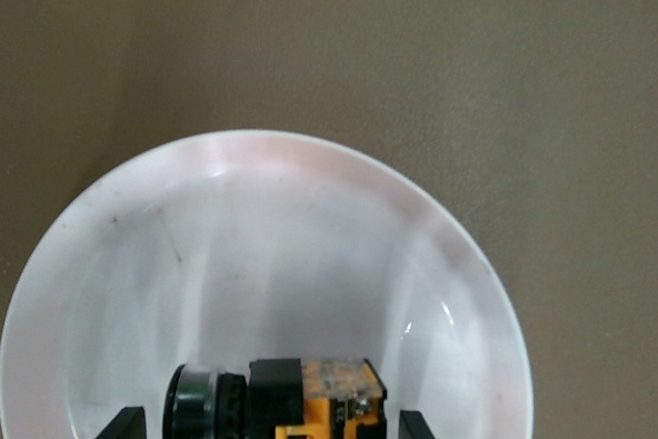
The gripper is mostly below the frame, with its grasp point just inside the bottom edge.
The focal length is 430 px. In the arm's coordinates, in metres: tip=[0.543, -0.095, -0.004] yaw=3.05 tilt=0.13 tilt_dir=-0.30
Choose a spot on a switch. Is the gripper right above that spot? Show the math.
Switch: pixel (275, 420)
Spot straight below the gripper: (276, 420)
Error right in the image ≈ 0.007 m
Error up in the image ≈ 0.017 m
Image right, in the arm's axes = (cos(yaw), sin(yaw)) = (cos(3.05), sin(3.05)) = (-0.996, 0.091)
Image up, in the arm's axes = (-sin(yaw), cos(yaw)) = (-0.091, -0.996)
Move = error right × image right + error up × image up = 0.007 × (-0.996, 0.091) + 0.017 × (-0.091, -0.996) = (-0.009, -0.016) m
New position = tip + move = (0.543, -0.095) + (-0.009, -0.016) = (0.534, -0.111) m
Length of the move = √((-0.009)² + (-0.016)²) = 0.018 m
Lined up (within 0.02 m)? 0.018 < 0.02, so yes
